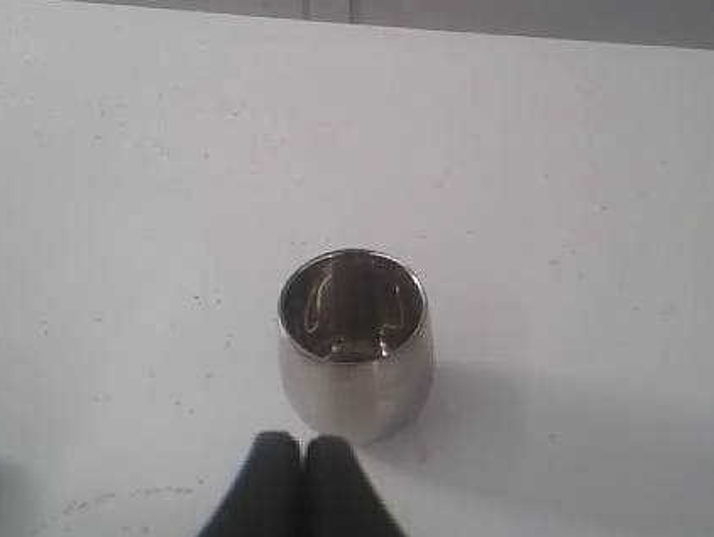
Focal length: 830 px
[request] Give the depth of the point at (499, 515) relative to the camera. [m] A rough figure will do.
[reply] 0.39
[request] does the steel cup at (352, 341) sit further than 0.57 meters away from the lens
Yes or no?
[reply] no
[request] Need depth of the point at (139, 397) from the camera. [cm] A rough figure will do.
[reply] 44
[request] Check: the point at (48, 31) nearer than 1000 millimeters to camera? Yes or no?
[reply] yes
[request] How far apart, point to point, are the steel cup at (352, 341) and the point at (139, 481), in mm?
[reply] 127
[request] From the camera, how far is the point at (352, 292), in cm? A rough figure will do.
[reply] 41
